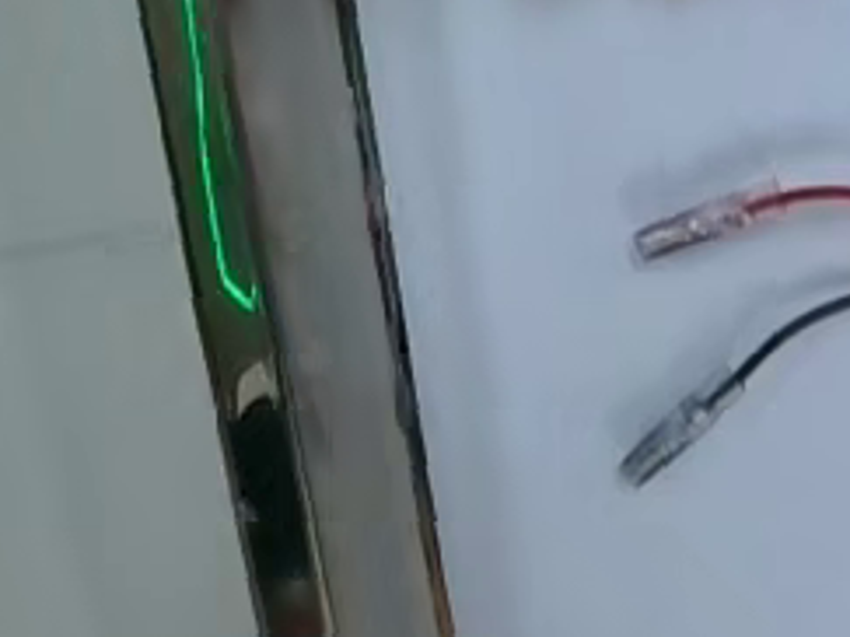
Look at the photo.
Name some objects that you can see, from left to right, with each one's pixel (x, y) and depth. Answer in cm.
1. silver metal connector: [697, 411]; 21.1 cm
2. silver metal connector: [725, 215]; 20.4 cm

